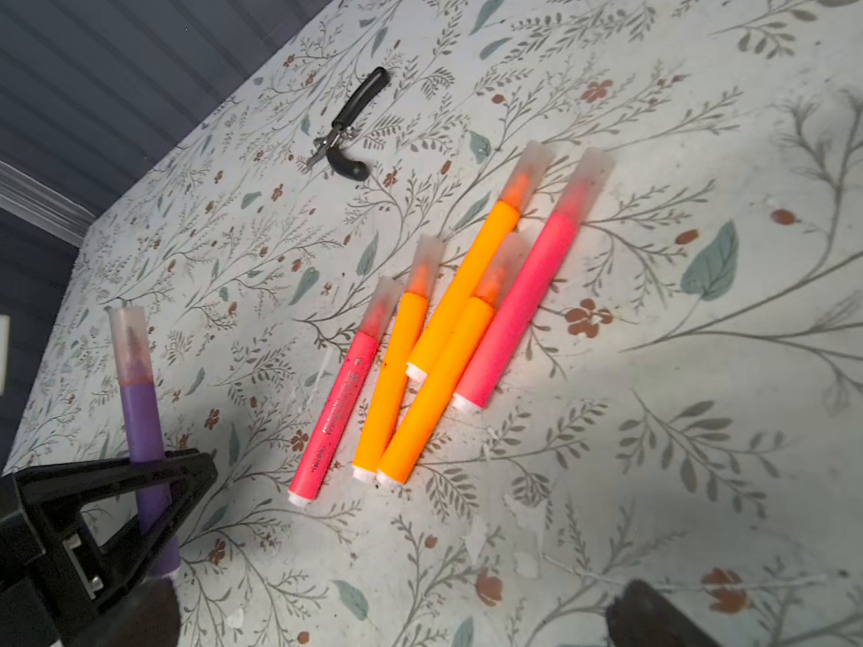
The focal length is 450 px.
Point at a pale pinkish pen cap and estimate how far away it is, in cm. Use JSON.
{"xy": [386, 297], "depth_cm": 26.9}
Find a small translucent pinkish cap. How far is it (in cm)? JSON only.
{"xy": [537, 157], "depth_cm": 23.7}
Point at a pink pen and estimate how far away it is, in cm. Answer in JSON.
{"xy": [319, 455], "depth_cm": 25.4}
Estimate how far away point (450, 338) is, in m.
0.225
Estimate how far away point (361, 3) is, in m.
0.452
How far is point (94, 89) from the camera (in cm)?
62.2
